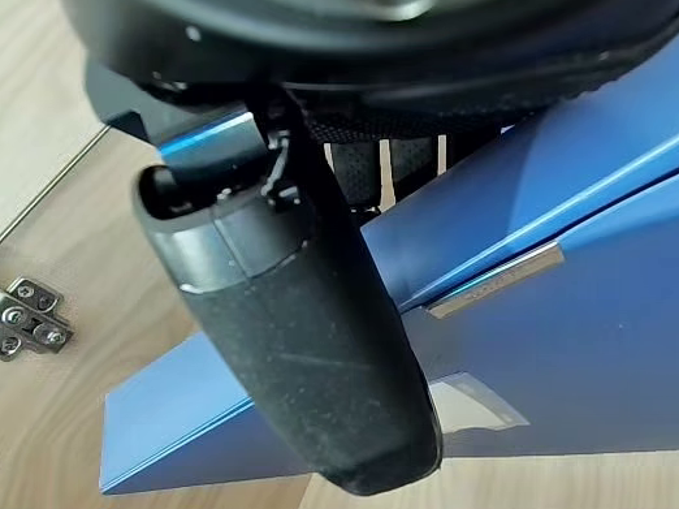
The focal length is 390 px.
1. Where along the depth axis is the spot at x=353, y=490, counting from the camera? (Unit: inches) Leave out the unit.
3.2
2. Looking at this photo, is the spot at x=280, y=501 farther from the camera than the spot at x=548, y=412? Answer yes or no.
Yes.
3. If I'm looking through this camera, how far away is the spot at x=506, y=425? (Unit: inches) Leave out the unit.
5.6
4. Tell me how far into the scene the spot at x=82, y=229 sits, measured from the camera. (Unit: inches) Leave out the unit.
9.8
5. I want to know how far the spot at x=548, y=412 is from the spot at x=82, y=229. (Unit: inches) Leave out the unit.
10.4
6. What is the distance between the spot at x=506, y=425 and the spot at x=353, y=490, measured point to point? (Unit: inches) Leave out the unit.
3.3
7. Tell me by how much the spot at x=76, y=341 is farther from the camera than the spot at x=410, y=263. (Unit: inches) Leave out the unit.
6.1
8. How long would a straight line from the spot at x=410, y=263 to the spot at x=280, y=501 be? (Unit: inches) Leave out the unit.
13.7
